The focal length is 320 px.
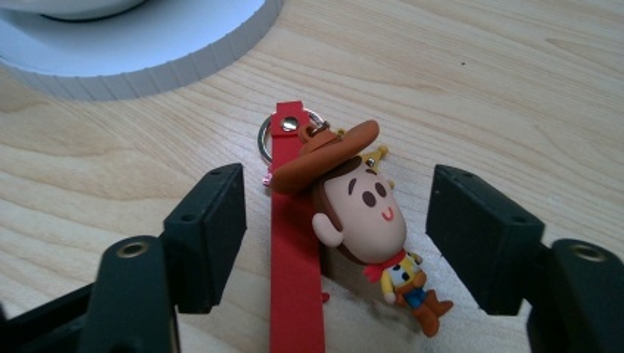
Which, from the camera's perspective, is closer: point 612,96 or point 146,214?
point 146,214

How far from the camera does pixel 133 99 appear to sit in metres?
0.151

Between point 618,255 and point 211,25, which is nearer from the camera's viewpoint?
point 618,255

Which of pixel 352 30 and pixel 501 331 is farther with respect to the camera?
pixel 352 30

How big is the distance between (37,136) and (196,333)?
115 millimetres

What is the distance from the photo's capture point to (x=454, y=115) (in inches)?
5.75

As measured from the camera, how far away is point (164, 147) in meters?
0.138

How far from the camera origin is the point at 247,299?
11.0 centimetres

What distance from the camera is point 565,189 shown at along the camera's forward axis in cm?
12.9

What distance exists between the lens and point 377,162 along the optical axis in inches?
5.19

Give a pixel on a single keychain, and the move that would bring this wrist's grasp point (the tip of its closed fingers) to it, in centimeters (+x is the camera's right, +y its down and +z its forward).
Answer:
[346,221], offset (0.2, 0.7, -1.7)

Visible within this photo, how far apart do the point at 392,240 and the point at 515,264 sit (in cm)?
3.5

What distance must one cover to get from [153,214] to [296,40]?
111mm

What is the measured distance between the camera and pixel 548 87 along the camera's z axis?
15.4 cm

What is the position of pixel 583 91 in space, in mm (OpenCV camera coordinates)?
(131, -41, 153)

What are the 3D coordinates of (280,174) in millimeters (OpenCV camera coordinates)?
(-9, -1, 96)

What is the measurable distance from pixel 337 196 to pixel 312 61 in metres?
0.093

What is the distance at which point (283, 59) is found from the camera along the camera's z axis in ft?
0.533
